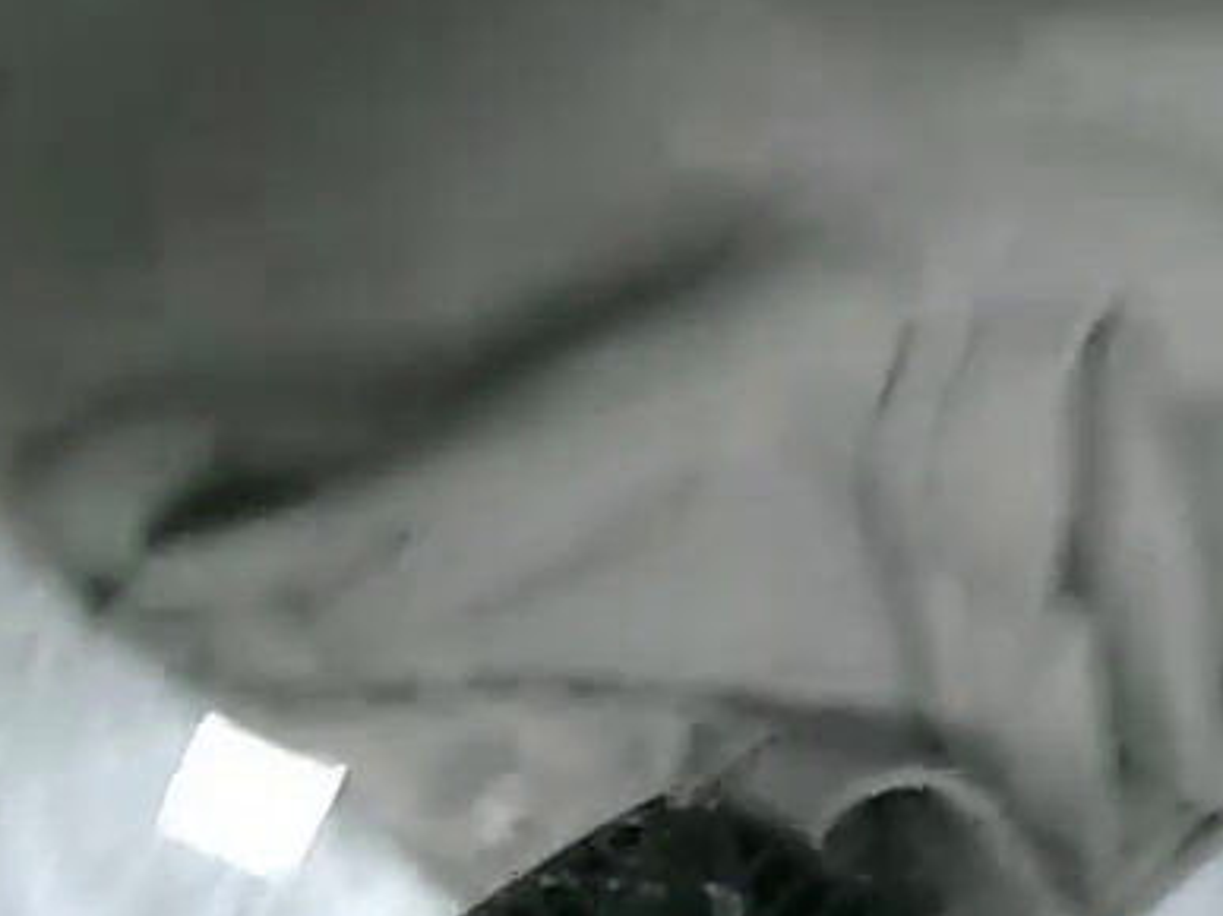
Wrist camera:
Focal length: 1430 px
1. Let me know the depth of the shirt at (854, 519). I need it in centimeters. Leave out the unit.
15.6
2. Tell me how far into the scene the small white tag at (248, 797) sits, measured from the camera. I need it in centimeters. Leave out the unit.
17.8
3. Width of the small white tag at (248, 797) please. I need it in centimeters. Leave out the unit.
1.8
